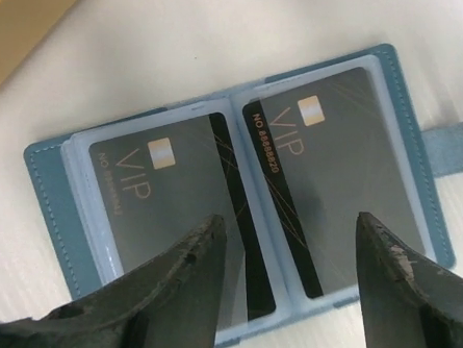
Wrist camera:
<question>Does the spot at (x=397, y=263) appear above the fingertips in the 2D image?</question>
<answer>No.</answer>
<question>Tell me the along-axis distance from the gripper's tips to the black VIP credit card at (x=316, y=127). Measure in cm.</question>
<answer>Roughly 5.0 centimeters.</answer>
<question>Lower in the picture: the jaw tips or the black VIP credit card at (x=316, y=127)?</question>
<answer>The jaw tips.</answer>
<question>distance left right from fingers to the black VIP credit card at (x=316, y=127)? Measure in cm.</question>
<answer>1.1 centimeters right.</answer>
